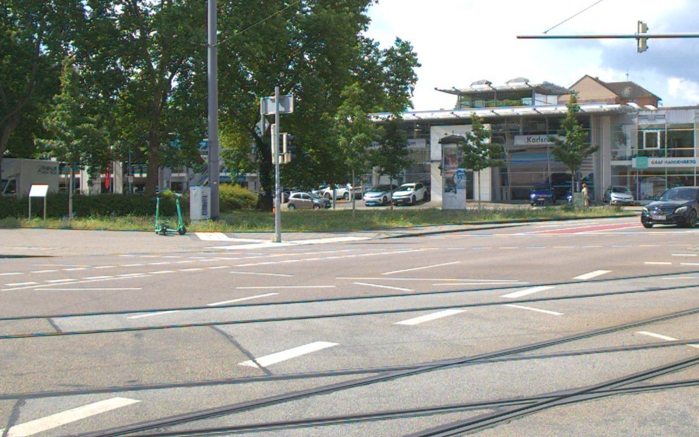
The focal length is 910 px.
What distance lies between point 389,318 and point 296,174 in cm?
4366

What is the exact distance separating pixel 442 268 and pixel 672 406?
10.4 m

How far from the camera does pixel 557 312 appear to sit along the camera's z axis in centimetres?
1099

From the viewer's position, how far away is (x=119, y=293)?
1340cm

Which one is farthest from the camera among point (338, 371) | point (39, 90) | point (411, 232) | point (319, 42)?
point (319, 42)

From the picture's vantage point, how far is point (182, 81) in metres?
44.0

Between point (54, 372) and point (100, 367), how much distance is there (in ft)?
1.26

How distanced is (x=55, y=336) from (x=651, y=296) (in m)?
7.74

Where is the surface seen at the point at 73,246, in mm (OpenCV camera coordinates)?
(-7852, 750, 25934)

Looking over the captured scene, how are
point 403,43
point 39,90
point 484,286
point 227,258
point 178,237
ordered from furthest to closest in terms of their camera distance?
1. point 403,43
2. point 39,90
3. point 178,237
4. point 227,258
5. point 484,286

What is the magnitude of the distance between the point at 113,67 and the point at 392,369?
43615 millimetres

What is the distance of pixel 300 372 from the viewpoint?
7680 millimetres

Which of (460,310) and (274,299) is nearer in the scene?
(460,310)

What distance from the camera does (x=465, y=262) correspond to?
18.0 m

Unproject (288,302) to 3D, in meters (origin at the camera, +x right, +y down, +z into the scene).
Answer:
(-0.82, 1.08, 12.35)

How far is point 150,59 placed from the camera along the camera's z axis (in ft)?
165

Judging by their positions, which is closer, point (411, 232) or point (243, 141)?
point (411, 232)

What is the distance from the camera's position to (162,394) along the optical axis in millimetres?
6874

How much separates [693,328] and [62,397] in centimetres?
644

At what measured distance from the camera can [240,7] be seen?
44.8 metres

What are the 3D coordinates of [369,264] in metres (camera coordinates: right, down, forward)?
(0.41, 0.87, 18.15)

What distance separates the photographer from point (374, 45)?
54.2 metres

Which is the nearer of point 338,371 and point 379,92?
point 338,371
